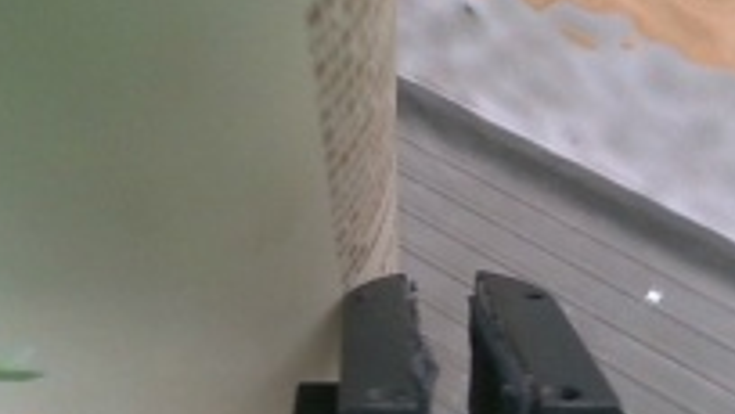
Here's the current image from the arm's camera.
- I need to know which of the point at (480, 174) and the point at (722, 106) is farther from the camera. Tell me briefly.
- The point at (480, 174) is deeper.
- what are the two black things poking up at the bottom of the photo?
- the gripper's fingers
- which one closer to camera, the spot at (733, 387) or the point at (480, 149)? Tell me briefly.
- Going with the spot at (733, 387).
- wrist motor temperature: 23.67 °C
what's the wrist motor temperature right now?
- the wrist motor is at 23.67 °c.
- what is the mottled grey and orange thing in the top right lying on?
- it's lying on the grey plank floor.
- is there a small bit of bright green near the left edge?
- yes, there is
